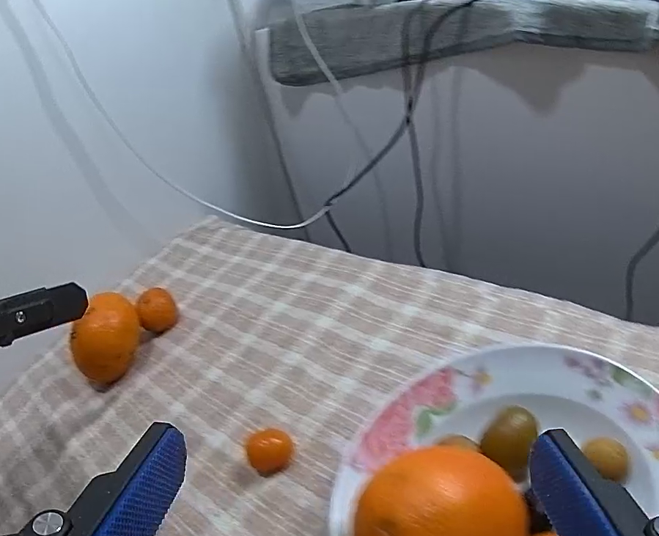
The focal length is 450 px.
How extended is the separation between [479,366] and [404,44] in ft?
1.07

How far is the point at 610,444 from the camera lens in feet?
0.56

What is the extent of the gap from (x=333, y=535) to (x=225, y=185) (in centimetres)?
48.1

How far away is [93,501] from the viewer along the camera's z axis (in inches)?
2.93

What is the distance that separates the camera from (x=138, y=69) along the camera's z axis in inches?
17.18

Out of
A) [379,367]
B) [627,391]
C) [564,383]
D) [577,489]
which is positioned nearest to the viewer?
[577,489]

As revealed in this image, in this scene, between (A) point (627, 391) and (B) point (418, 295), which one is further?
(B) point (418, 295)

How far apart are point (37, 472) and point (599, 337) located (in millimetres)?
424

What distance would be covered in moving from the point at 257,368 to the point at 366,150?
1.039ft

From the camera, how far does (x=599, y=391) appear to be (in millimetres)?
200

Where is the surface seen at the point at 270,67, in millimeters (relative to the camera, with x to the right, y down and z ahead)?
(-75, -249, 517)

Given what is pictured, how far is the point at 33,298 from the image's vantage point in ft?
0.60

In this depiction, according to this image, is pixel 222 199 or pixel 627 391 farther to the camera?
pixel 222 199

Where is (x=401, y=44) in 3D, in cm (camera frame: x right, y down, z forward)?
(6.8, -22.4, 40.7)

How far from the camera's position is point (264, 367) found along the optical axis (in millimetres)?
314

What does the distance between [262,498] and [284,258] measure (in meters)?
0.24

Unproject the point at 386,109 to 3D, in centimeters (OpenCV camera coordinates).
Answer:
(6.1, -17.6, 47.8)

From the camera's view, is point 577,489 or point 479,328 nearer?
point 577,489

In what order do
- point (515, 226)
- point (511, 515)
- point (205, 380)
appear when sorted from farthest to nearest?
point (515, 226) > point (205, 380) > point (511, 515)

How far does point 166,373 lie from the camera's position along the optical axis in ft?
1.09

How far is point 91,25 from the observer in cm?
37.6

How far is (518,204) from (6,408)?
1.839ft

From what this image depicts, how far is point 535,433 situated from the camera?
191 millimetres
